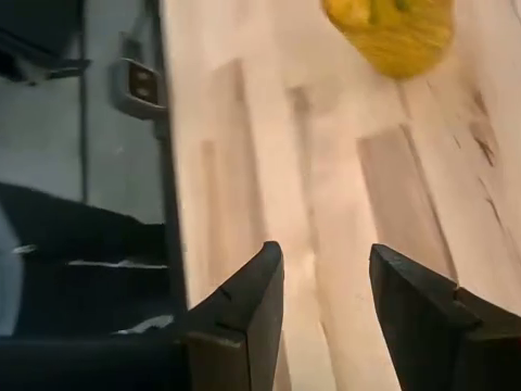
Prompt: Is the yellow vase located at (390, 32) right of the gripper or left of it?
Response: Right.

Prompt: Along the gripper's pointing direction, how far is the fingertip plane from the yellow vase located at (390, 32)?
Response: Around 12.9 cm.

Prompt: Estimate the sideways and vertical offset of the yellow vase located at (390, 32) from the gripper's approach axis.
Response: 4.4 cm to the right, then 7.4 cm up.

